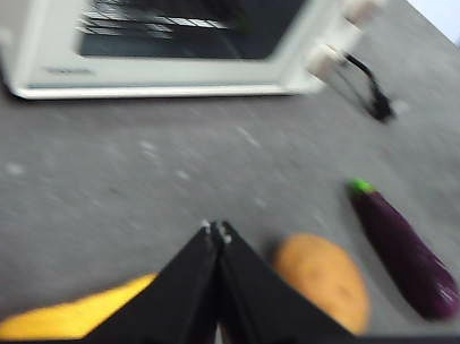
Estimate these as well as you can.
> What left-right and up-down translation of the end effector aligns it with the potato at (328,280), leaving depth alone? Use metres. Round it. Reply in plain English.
Slide 0.08 metres right and 0.17 metres down.
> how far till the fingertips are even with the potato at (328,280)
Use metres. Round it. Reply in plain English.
Approximately 0.22 metres.
